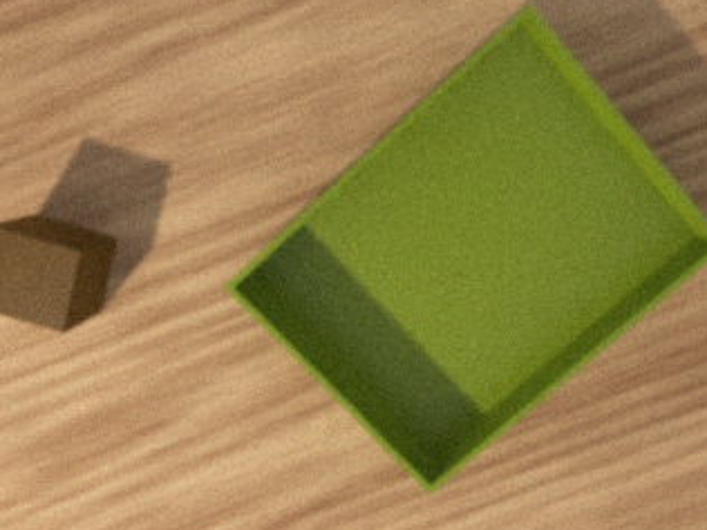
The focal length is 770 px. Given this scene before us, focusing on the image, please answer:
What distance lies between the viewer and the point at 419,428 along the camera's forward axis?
1.415 ft

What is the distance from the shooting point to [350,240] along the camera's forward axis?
416 millimetres

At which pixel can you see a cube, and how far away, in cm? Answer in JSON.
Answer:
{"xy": [45, 271], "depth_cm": 39.6}

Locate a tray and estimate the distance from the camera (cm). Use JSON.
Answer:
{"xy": [477, 253], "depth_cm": 40.9}

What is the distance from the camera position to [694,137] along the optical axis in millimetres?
387

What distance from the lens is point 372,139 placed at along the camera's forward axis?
16.05 inches

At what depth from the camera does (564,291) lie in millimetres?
407

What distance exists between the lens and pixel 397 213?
0.41 m

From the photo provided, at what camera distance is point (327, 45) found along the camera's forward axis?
0.40 m
